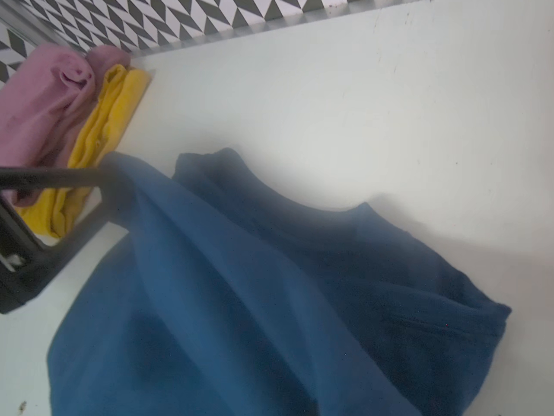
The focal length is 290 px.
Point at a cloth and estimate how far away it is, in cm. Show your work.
Position in the image: (24, 133)
Edges: (6, 83), (74, 140)
Size in pixels = √((74 − 6)² + (140 − 83)²) = 89 px
True size ≈ 9.7 cm
Distance = focal length × true size / size in pixels = 290 × 9.7 / 89 = 31.6 cm
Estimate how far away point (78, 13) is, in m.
0.396
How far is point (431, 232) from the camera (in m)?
0.155
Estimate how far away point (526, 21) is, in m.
0.177
